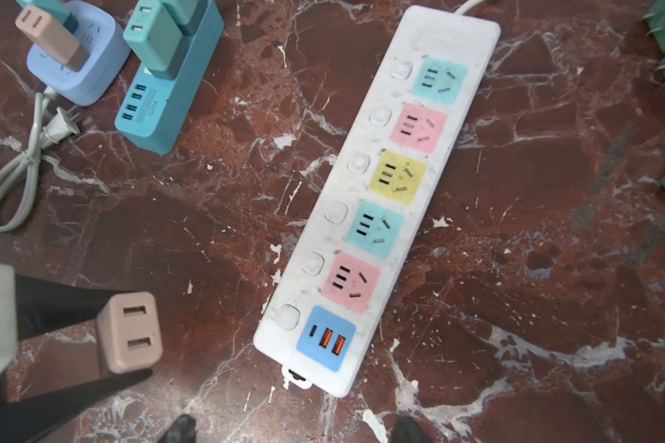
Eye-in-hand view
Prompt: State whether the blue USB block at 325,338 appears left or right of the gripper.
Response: Right, that's it.

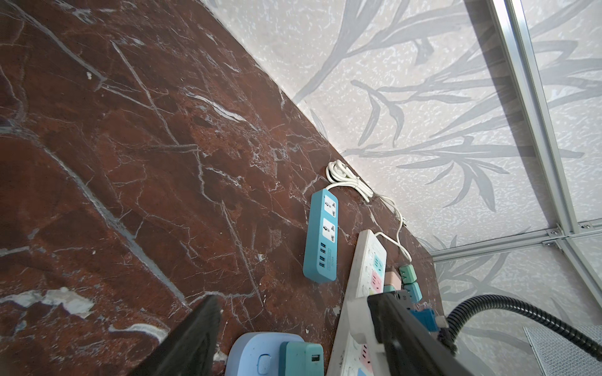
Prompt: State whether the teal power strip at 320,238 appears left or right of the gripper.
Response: Right, that's it.

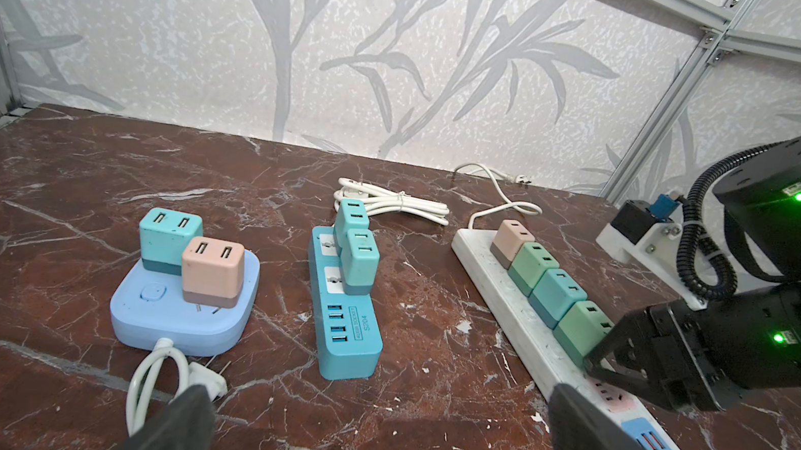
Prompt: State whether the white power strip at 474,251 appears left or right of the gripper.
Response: Right, that's it.

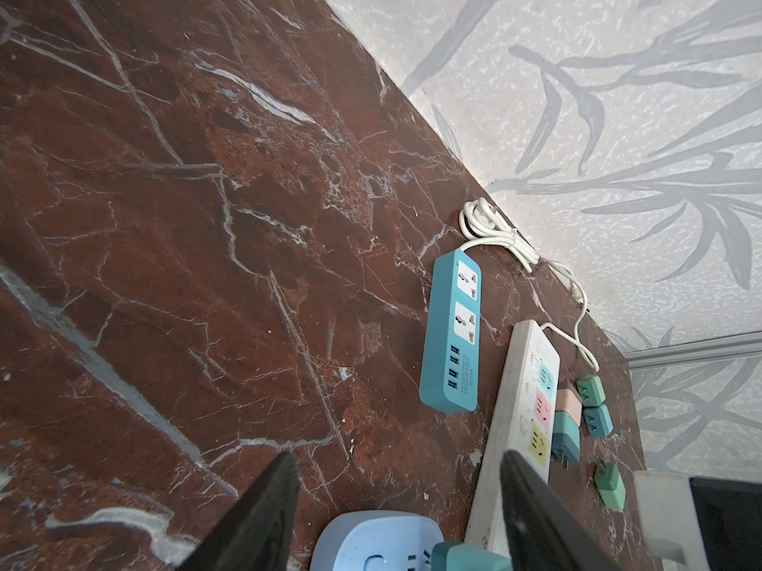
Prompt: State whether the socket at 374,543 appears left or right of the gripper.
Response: Left, that's it.

